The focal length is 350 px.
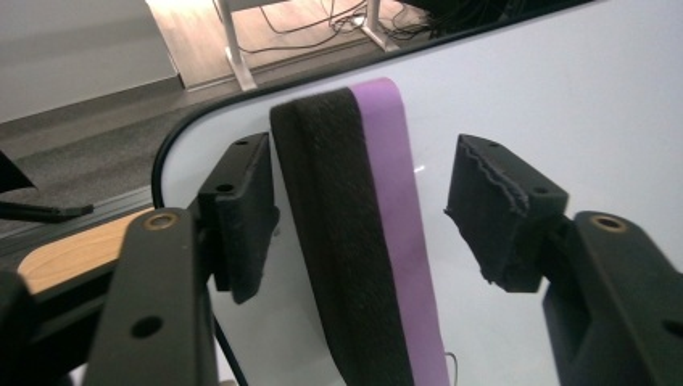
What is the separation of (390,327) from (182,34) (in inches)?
73.16

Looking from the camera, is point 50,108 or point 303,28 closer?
point 50,108

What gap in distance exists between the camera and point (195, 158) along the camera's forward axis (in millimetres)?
121

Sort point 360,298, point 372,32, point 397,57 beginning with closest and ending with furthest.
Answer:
point 360,298 < point 397,57 < point 372,32

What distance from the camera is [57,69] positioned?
1199 millimetres

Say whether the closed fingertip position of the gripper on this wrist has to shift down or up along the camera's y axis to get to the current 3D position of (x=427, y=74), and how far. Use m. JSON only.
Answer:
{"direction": "up", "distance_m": 0.046}

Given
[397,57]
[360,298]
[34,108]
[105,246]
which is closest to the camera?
[360,298]

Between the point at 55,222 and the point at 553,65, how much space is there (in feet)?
4.380

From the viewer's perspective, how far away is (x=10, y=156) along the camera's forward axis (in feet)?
4.031

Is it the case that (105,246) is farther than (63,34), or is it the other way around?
(63,34)

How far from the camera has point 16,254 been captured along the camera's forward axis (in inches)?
39.97

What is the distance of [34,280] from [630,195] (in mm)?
522

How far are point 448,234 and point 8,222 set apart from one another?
1.403 metres

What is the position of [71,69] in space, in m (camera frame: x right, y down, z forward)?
(-0.952, -0.436, 1.222)

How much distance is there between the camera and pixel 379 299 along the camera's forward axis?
12.4cm

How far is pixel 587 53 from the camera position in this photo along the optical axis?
0.596ft

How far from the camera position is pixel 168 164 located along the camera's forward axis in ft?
0.389

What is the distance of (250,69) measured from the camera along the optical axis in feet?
4.948

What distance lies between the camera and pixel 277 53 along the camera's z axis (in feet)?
5.223

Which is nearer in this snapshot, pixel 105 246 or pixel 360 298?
pixel 360 298

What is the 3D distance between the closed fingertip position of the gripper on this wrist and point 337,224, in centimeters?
1.7

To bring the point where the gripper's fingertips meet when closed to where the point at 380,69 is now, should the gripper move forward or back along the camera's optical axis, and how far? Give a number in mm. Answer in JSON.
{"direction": "forward", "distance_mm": 34}

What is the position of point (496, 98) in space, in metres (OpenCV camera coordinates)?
(0.074, -0.045, 0.166)

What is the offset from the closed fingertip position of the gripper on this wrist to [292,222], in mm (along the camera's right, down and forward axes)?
(-23, 15, 21)

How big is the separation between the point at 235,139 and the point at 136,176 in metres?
1.285

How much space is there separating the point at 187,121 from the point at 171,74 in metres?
1.528

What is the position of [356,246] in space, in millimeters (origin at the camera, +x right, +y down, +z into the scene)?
(5, 18, 118)
